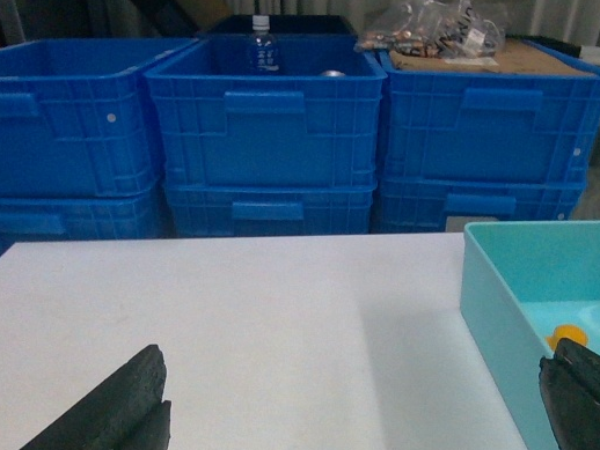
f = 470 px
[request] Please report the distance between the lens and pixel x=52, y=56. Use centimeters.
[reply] about 90.6 cm
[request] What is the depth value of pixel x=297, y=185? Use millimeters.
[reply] about 682 mm
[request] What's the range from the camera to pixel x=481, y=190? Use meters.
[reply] about 0.702 m
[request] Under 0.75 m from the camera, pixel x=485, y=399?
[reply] yep
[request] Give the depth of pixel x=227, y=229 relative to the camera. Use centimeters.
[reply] about 71.8 cm
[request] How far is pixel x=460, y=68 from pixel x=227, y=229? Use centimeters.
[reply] about 45.1 cm
